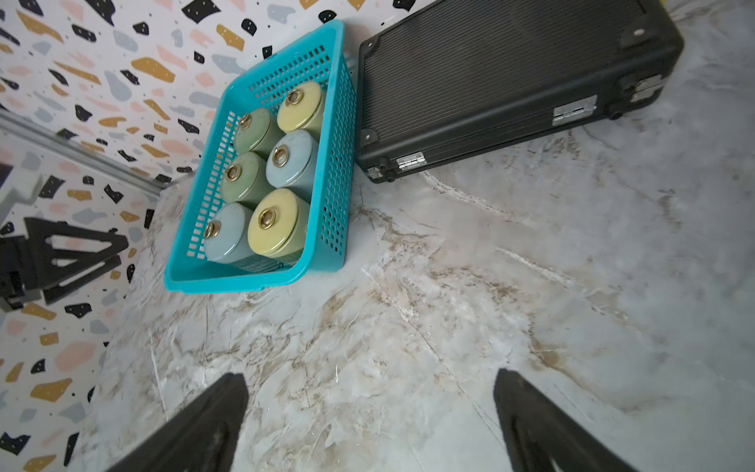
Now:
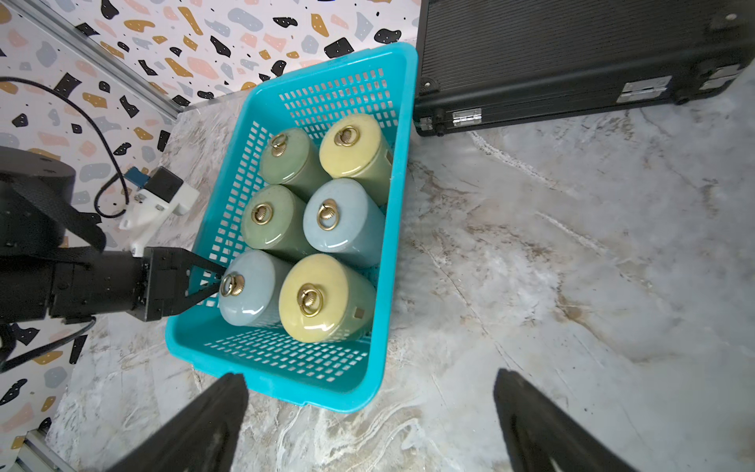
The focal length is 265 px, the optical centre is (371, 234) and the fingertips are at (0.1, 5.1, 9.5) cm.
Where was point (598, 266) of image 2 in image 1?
[567, 301]
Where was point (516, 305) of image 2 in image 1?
[489, 355]
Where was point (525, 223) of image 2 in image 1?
[487, 261]
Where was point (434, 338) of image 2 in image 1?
[410, 404]
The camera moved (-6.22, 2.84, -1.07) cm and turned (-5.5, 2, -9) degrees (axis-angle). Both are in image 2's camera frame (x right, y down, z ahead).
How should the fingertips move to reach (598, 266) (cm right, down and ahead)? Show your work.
Same point in image 1: (567, 301)
Lens distortion: small
Without the rotation = (567, 301) rotated by (5.5, -2, 9) degrees = (538, 301)
Shift in x = 538 − 598 = -60 px
Pixels from centre = 538 − 371 = 167 px
Depth = (focal length × move right − pixels from centre × move ahead) ÷ shift = (265 × (-6.22) − 167 × (-1.07)) ÷ (-60) = (-1648.3 − (-178.69)) ÷ (-60) = -1469.61 ÷ (-60) = 24.5 cm
Right of the camera ≈ 21.0 cm
Down from the camera ≈ 2.8 cm
From the fingertips = (right, down, depth) − fingertips = (21.0, 2.8, 24.5) − (0.1, 5.1, 9.5) = (20.9, -2.3, 15.0) cm
Between the fingers? no
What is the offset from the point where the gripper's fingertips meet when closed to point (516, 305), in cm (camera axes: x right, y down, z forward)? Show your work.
Same point in image 1: (489, 355)
Lens distortion: small
Without the rotation = (489, 355) rotated by (5.5, -2, 9) degrees = (456, 339)
Shift in x = 456 − 516 = -60 px
Pixels from centre = 456 − 371 = 85 px
Depth = (focal length × move right − pixels from centre × move ahead) ÷ shift = (265 × (-6.22) − 85 × (-1.07)) ÷ (-60) = (-1648.3 − (-90.95)) ÷ (-60) = -1557.35 ÷ (-60) = 26.0 cm
Right of the camera ≈ 14.2 cm
Down from the camera ≈ 6.5 cm
From the fingertips = (right, down, depth) − fingertips = (14.2, 6.5, 26.0) − (0.1, 5.1, 9.5) = (14.1, 1.4, 16.5) cm
Between the fingers? no
